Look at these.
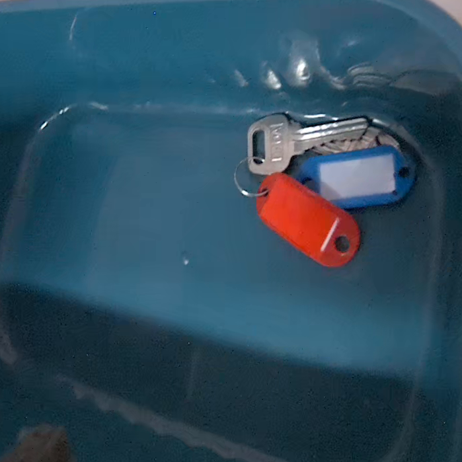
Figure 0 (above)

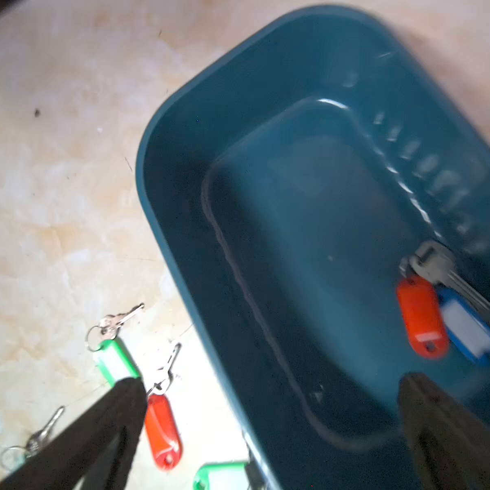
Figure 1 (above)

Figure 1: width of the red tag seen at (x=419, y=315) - 0.9 inches
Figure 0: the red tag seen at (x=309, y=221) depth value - 6.8 inches
